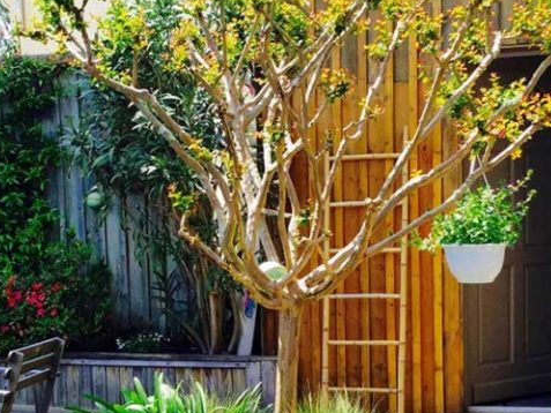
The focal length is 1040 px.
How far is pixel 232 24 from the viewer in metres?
4.91

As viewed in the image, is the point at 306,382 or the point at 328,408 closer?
the point at 328,408

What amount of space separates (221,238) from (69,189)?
3.72 meters

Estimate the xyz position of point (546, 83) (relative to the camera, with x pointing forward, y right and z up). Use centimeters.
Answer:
(798, 199, 90)

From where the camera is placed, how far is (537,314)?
7.58 m

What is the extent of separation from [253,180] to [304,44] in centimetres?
67

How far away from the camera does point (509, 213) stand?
557cm

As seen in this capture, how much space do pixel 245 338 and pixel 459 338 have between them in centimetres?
144

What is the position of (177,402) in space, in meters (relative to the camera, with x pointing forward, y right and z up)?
(4.27, -0.41, -0.81)

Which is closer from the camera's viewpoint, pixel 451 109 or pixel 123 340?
pixel 451 109

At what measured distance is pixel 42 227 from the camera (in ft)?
24.6

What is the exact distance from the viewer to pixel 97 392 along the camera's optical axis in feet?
23.3

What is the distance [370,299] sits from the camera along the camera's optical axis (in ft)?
22.2

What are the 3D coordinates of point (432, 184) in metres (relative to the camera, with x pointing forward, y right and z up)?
(6.61, 0.97, 0.13)

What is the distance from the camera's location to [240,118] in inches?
174

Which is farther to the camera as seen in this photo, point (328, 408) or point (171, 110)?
point (171, 110)

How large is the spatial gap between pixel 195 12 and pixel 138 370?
3.28 meters

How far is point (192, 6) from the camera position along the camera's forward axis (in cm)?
443

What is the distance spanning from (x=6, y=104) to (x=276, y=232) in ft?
7.60

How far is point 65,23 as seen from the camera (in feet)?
14.7

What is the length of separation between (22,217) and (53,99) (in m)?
0.91
